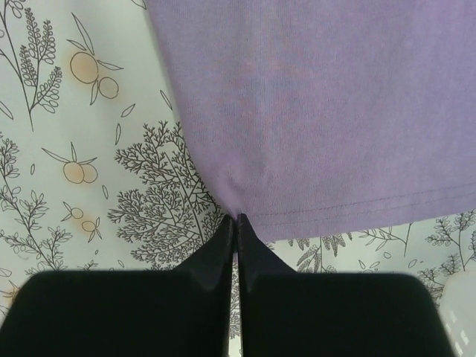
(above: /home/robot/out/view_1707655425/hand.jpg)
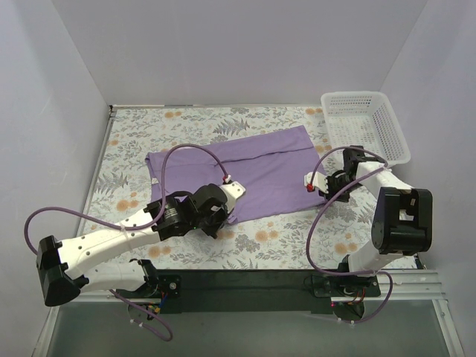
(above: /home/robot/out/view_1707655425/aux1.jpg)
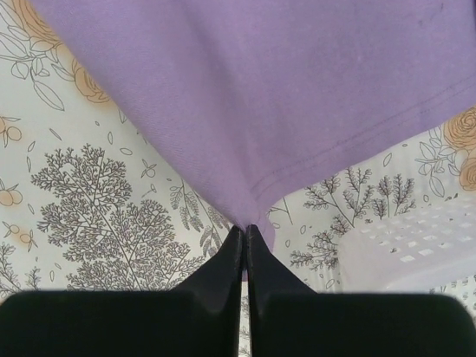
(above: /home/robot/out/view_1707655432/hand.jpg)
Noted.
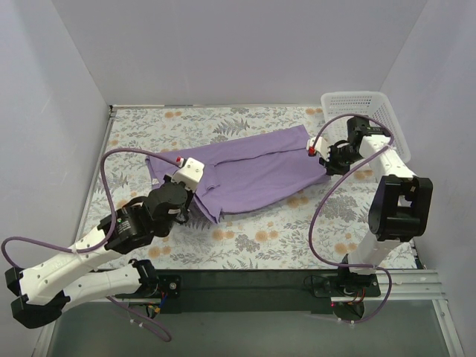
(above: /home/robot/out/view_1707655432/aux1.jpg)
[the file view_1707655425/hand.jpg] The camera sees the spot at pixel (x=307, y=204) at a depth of 15.3 centimeters.
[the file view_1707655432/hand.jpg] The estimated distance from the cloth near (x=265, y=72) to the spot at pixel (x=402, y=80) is 8.8 centimeters.
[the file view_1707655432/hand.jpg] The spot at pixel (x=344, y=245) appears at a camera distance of 24.1 centimeters.
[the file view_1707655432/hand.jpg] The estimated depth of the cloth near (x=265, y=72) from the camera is 20.6 centimeters.
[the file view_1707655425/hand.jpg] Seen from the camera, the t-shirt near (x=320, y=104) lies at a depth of 12.9 centimeters.
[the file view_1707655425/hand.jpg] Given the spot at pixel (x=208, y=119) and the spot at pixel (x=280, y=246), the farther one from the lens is the spot at pixel (x=280, y=246).
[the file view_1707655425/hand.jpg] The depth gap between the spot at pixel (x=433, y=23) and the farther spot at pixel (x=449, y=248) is 6.0 centimeters.
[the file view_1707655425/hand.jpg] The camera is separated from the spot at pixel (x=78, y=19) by 10.6 centimeters.
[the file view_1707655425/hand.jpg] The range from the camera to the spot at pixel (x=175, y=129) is 12.9 centimeters.
